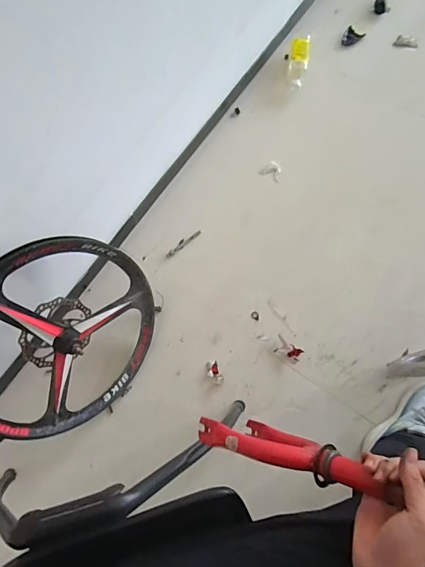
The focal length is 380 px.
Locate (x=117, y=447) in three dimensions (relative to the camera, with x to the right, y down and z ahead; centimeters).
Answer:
(-21.7, 37.4, 86.7)

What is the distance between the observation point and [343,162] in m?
1.102

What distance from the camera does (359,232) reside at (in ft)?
3.308

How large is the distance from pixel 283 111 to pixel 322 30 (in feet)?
0.936

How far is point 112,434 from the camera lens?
0.875 meters

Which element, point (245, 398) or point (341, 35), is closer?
point (245, 398)

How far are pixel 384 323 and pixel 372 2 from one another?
958mm

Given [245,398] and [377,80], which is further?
[377,80]

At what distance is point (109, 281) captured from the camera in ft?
3.203

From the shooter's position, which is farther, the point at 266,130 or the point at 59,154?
the point at 266,130

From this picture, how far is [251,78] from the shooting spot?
3.538 feet

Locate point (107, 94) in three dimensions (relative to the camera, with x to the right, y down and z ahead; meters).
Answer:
(-0.187, -0.337, 0.671)

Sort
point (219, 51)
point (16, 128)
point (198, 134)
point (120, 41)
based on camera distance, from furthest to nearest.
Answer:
point (198, 134) → point (219, 51) → point (120, 41) → point (16, 128)

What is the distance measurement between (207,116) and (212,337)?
56.7 centimetres

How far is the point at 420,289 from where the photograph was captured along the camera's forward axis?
962 mm

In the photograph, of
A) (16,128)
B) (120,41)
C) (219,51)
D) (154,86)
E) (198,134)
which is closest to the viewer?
(16,128)

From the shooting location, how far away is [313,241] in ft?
3.250

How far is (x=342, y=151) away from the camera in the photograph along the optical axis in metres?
1.119

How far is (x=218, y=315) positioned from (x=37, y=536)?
22.83 inches

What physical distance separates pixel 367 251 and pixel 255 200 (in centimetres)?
32.2

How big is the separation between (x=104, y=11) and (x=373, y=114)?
33.75 inches

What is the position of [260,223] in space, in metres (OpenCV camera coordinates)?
(0.125, -0.157, 0.994)

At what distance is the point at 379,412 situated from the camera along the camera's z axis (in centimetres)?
87.6
